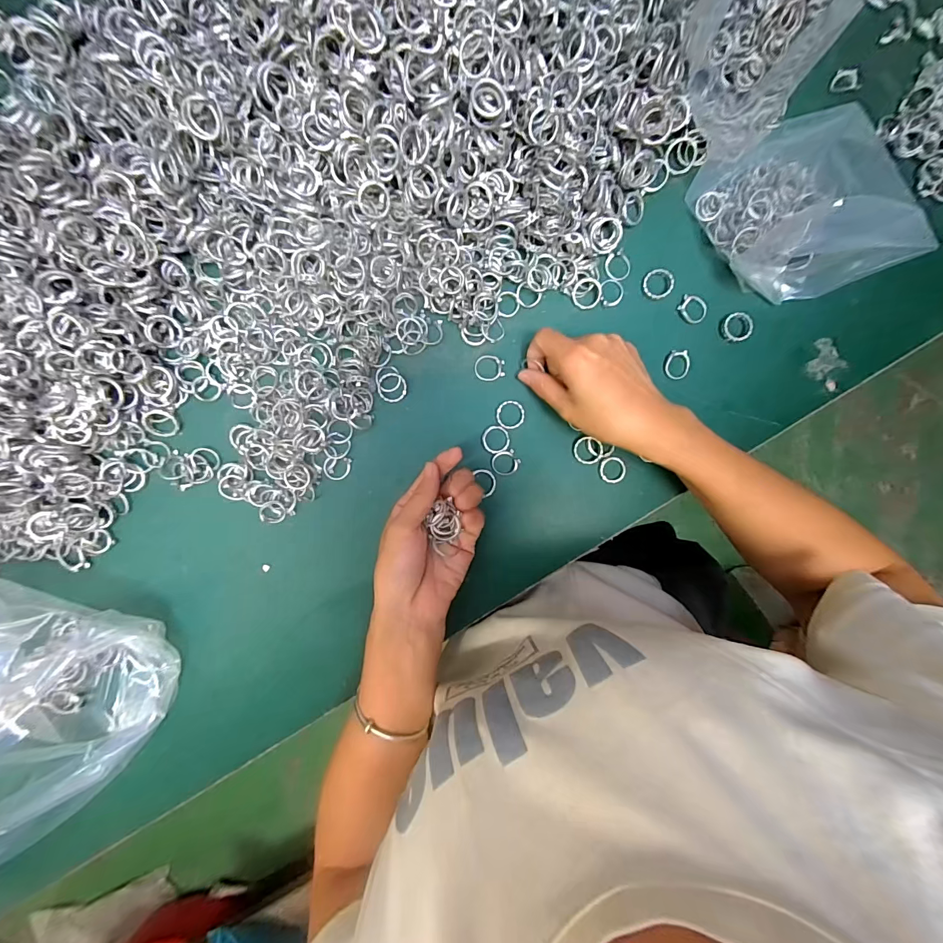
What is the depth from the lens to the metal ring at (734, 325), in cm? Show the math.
Opposite edges: (718, 327), (754, 327)
True size across the line of sight: about 3.0 cm
Size in the image = 754 - 718 = 36 px
Focal length: about 410 px
Depth = focal length * true size / size in the image = 410 * 3.0 / 36 = 34.2 cm
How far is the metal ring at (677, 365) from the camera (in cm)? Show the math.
Opposite edges: (677, 350), (677, 380)
True size across the line of sight: about 2.5 cm
Size in the image = 380 - 350 = 30 px
Depth = focal length * true size / size in the image = 410 * 2.5 / 30 = 34.2 cm
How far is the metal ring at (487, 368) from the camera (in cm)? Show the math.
Opposite edges: (473, 368), (504, 368)
True size across the line of sight: about 2.5 cm
Size in the image = 504 - 473 = 31 px
Depth = focal length * true size / size in the image = 410 * 2.5 / 31 = 33.1 cm
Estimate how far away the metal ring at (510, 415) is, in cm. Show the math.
Opposite edges: (495, 415), (525, 415)
True size across the line of sight: about 2.5 cm
Size in the image = 525 - 495 = 30 px
Depth = focal length * true size / size in the image = 410 * 2.5 / 30 = 34.2 cm
